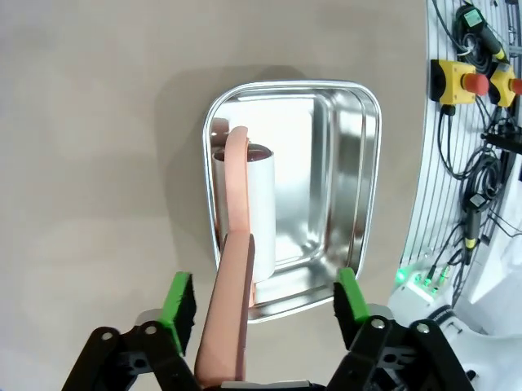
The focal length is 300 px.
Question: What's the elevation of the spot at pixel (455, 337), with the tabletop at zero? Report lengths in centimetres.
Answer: 5.6 cm

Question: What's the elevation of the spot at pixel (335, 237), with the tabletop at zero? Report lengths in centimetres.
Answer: 1.8 cm

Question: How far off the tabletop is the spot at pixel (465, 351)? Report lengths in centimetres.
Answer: 9.7 cm

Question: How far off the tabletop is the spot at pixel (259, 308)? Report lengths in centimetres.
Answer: 4.6 cm

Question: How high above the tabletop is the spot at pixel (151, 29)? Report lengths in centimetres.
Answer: 0.0 cm

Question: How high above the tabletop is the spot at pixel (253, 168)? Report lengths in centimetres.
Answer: 4.6 cm

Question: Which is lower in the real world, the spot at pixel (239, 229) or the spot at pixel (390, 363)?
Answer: The spot at pixel (239, 229)

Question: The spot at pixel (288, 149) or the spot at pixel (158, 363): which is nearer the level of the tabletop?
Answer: The spot at pixel (288, 149)

